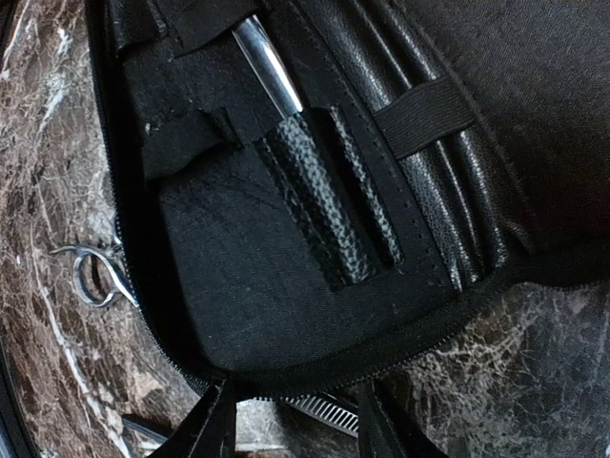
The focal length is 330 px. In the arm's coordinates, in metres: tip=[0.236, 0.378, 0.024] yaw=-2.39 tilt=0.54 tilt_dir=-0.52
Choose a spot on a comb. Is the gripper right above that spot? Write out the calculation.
Comb: at (323, 412)
Where the gripper would land: (297, 395)
Gap right in the image ≈ 0.007 m
Gap up in the image ≈ -0.012 m
Image right, in the arm's axes = (cos(yaw), sin(yaw)) = (cos(-2.39), sin(-2.39)) = (-0.731, -0.683)
Image up, in the arm's axes = (-sin(yaw), cos(yaw)) = (0.683, -0.731)
Move = gap right × image right + gap up × image up = 0.007 × (-0.731, -0.683) + (-0.012) × (0.683, -0.731) = (-0.013, 0.004) m
Goal = tip + move = (0.236, 0.378) + (-0.013, 0.004) = (0.223, 0.382) m
Distance to move = √((-0.013)² + 0.004²) = 0.014 m
Lined up (within 0.02 m)? 0.014 < 0.02, so yes
